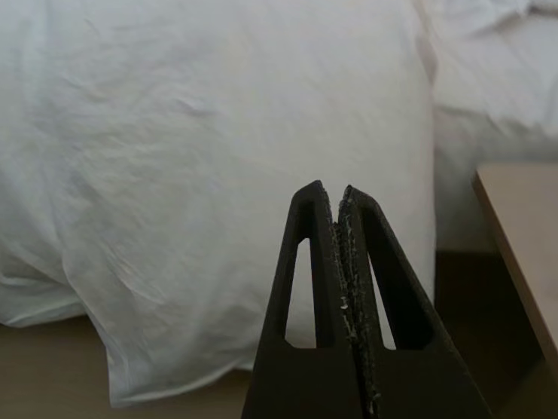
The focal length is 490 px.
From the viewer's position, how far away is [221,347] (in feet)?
1.734

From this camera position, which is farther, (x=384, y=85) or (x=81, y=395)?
(x=81, y=395)

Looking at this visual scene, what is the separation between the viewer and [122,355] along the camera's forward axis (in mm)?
615

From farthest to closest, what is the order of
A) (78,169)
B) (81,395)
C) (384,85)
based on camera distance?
1. (81,395)
2. (78,169)
3. (384,85)

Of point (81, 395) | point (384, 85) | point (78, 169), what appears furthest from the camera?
point (81, 395)

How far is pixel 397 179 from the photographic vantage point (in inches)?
17.36

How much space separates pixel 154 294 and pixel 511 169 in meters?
0.402

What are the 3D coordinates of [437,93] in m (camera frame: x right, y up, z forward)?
(0.171, 0.126, 0.521)

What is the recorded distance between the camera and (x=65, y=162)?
1.661ft

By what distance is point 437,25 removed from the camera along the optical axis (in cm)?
56.8

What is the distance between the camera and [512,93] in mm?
520

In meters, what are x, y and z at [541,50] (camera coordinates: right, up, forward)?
(0.299, 0.181, 0.541)

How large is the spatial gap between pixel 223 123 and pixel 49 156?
0.631 ft

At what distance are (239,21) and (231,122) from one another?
94 millimetres

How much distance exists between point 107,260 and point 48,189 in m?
0.096

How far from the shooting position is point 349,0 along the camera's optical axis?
443 millimetres

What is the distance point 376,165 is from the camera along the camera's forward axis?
0.437 m

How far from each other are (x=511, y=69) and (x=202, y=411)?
68.1 cm

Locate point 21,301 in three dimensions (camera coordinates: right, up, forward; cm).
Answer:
(-33.6, -12.0, 64.5)

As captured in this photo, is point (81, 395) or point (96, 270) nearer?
point (96, 270)

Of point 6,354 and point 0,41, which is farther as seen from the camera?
point 6,354

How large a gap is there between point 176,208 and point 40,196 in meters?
0.162

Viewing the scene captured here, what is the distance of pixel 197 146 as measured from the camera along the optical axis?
46.5 cm
